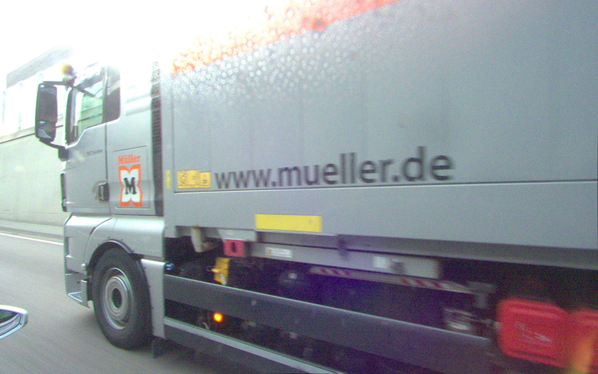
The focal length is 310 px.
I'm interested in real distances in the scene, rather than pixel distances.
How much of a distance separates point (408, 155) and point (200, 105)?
1575mm

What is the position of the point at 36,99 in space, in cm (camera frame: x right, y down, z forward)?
(-286, -98, 333)

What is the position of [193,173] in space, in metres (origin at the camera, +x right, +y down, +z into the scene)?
(-0.82, -0.14, 2.37)

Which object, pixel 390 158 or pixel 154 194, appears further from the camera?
pixel 154 194

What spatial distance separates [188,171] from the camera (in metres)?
2.40

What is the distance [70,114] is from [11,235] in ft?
42.0

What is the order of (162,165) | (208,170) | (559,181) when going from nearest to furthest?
(559,181) → (208,170) → (162,165)

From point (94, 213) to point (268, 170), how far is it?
237 centimetres

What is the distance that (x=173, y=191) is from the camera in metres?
2.45

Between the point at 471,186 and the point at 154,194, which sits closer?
the point at 471,186

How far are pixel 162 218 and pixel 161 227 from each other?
98mm

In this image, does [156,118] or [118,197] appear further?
[118,197]

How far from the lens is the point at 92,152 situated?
3265 mm

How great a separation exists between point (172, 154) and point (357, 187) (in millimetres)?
1672

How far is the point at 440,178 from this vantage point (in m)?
1.45

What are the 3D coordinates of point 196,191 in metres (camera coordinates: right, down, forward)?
(-0.78, -0.01, 2.31)

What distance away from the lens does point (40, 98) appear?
3364 millimetres

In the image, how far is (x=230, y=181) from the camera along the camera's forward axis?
7.01ft

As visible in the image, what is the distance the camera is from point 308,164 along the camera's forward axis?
170cm

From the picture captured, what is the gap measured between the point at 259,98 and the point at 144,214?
150cm

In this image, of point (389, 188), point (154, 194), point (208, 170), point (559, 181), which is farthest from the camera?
point (154, 194)

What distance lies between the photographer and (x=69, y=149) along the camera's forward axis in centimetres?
364

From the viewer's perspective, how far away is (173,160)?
8.13ft
